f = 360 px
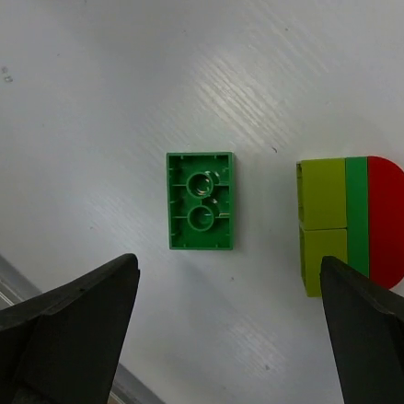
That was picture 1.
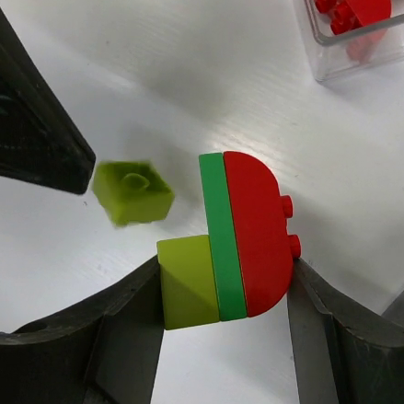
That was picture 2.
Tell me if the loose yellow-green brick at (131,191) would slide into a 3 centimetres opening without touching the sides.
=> no
